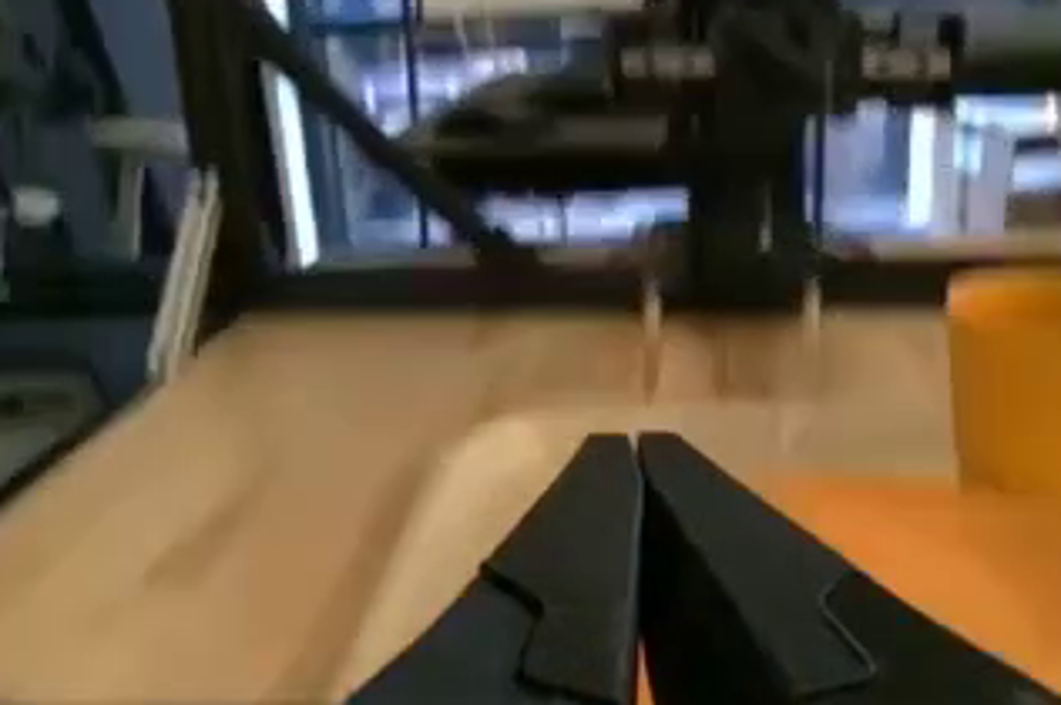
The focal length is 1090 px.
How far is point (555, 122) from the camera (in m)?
1.084
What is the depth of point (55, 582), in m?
0.474
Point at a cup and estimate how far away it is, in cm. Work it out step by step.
Position in the image: (1015, 424)
Edge pixels: (1054, 266), (1054, 505)
Size in the image = 505 − 266 = 239 px
Real size ≈ 10.0 cm
Depth = focal length × real size ÷ size in the image = 1090 × 10.0 ÷ 239 = 45.6 cm
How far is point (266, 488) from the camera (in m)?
0.544
